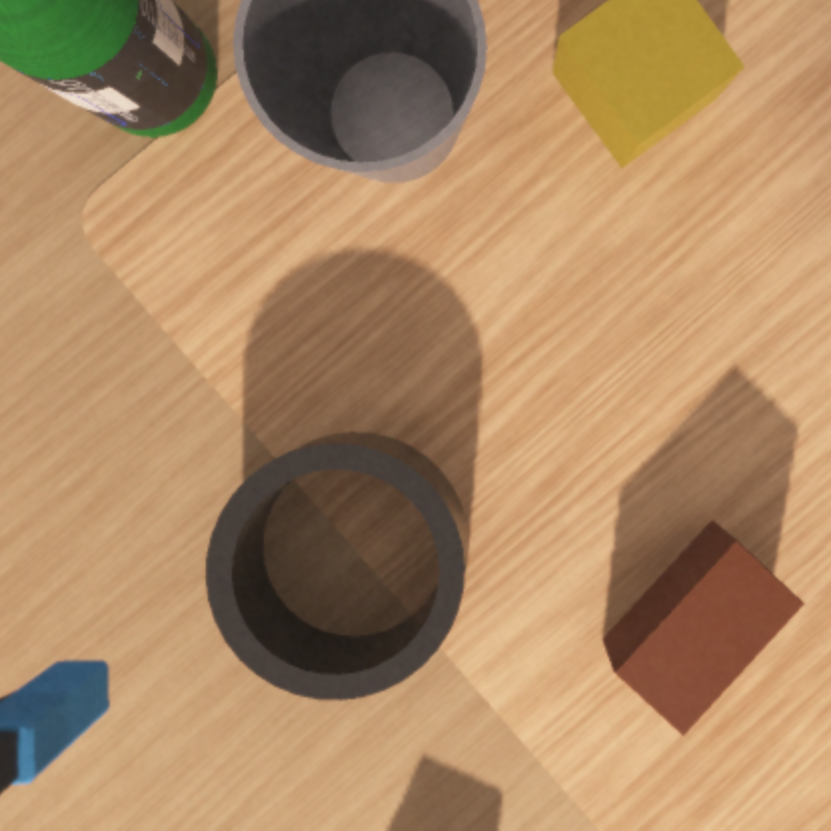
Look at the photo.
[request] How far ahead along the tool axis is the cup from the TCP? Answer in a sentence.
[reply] It's 266 mm.
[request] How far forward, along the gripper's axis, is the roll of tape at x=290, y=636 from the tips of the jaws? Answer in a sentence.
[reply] It's 252 mm.
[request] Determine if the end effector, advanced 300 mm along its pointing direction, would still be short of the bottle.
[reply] No.
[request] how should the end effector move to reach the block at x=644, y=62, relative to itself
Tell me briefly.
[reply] Roughly 53 mm right, 147 mm up and 231 mm forward.
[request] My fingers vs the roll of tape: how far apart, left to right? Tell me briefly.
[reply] For the roll of tape: 84 mm left.
